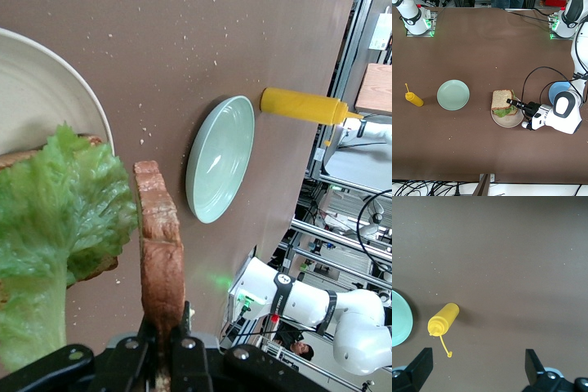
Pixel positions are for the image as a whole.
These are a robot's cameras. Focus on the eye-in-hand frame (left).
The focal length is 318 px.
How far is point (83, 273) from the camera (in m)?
0.229
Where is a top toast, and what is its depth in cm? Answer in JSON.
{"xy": [161, 254], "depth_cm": 12.8}
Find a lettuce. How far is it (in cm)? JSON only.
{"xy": [46, 237], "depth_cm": 19.8}
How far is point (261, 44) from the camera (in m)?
0.530
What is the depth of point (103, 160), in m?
0.222
